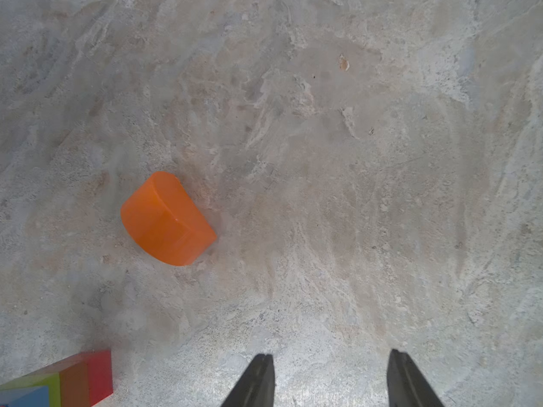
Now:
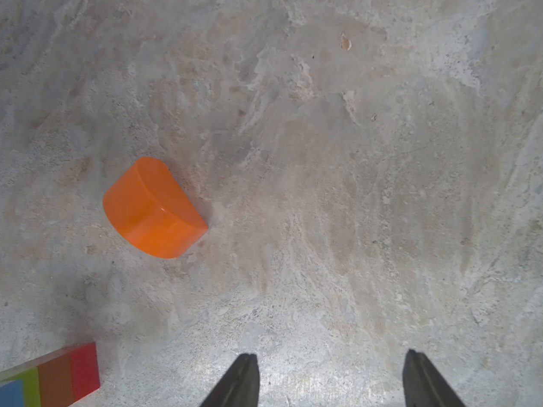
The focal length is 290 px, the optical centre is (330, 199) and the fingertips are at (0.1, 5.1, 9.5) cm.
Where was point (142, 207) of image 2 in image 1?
[157, 218]
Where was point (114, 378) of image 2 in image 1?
[127, 383]
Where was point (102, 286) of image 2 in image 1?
[117, 294]
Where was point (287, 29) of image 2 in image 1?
[290, 52]
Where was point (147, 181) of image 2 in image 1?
[161, 193]
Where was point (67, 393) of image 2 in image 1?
[84, 398]
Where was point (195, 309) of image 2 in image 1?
[205, 314]
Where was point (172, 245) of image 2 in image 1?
[184, 253]
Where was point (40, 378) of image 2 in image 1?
[61, 383]
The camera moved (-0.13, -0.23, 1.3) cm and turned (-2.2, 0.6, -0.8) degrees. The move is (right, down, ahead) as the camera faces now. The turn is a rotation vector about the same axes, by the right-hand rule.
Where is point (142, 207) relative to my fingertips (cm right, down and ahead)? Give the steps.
In image 1: (157, 218)
Lens distortion: small
Without the rotation = (157, 218) rotated by (2.2, -0.6, 0.8) degrees = (153, 204)
Shift in x = 153 − 142 = 11 px
Pixels from centre = 153 − 330 = -177 px
Depth = (focal length × move right − pixels from centre × move ahead) ÷ shift = (290 × (-0.13) − (-177) × 1.3) ÷ 11 = (-37.7 − (-230.1)) ÷ 11 = 192.4 ÷ 11 = 17.5 cm
Right of the camera = (x − centre x) × depth ÷ focal length = (142 − 330) × 17.5 ÷ 290 = -11.3 cm
Down from the camera = (y − centre y) × depth ÷ focal length = (207 − 199) × 17.5 ÷ 290 = 0.5 cm
From the fingertips = (right, down, depth) − fingertips = (-11.3, 0.5, 17.5) − (0.1, 5.1, 9.5) = (-11.4, -4.6, 8.0) cm
Between the fingers? no
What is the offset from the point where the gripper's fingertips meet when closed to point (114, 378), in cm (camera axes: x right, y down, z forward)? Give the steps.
In image 1: (127, 383)
Lens distortion: small, but non-square pixels can throw off triangulation
Depth by eye ≈ 21.6 cm
Right of the camera ≈ -16.1 cm
Down from the camera ≈ 12.4 cm
From the fingertips = (right, down, depth) − fingertips = (-16.1, 12.4, 21.6) − (0.1, 5.1, 9.5) = (-16.2, 7.3, 12.1) cm
Between the fingers? no
